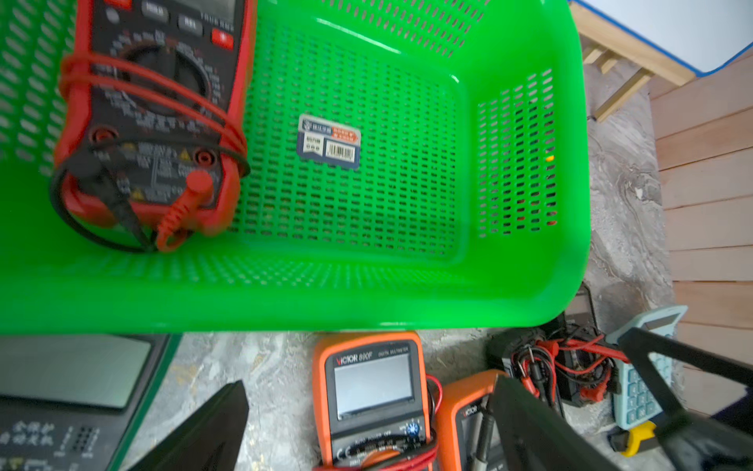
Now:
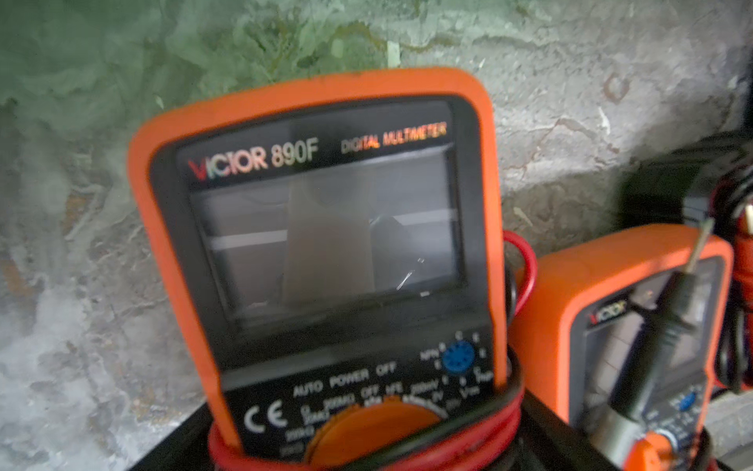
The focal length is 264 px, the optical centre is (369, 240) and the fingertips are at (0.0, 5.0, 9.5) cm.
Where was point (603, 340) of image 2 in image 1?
[472, 424]
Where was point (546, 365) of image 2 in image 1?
[449, 436]
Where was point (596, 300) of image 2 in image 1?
[464, 405]
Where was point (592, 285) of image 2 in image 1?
[462, 398]
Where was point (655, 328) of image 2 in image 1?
[486, 419]
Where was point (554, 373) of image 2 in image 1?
[452, 439]
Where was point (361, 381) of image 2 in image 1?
[378, 438]
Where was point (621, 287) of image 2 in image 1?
[473, 400]
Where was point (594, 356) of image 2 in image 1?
[469, 432]
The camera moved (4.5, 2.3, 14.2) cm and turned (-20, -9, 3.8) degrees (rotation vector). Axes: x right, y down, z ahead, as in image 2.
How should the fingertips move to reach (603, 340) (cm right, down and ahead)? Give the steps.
In image 1: (472, 424)
Lens distortion: small
Corrected for the turn = (472, 424) rotated by (20, 9, -3.8) degrees = (511, 311)
Shift in x = 511 - 603 = -92 px
Pixels from centre = 511 - 369 = 142 px
Depth = (focal length * move right - pixels from centre * move ahead) / shift = (264 * 4.5 - 142 * 14.2) / (-92) = (1188 - 2016.4) / (-92) = -828.4 / (-92) = 9.0 cm
Right of the camera ~ 8.0 cm
Down from the camera ~ 3.2 cm
Offset = (right, down, depth) - fingertips = (8.0, 3.2, 9.0) - (0.0, 5.0, 9.5) = (8.0, -1.8, -0.5) cm
Between the fingers? no
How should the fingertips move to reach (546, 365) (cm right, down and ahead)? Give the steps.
In image 1: (449, 436)
Lens distortion: small
Corrected for the turn = (449, 436) rotated by (20, 9, -3.8) degrees = (488, 319)
Shift in x = 488 - 546 = -58 px
Pixels from centre = 488 - 369 = 119 px
Depth = (focal length * move right - pixels from centre * move ahead) / shift = (264 * 4.5 - 119 * 14.2) / (-58) = (1188 - 1689.8) / (-58) = -501.8 / (-58) = 8.7 cm
Right of the camera ~ 5.9 cm
Down from the camera ~ 3.8 cm
Offset = (right, down, depth) - fingertips = (5.9, 3.8, 8.7) - (0.0, 5.0, 9.5) = (5.9, -1.2, -0.8) cm
Between the fingers? no
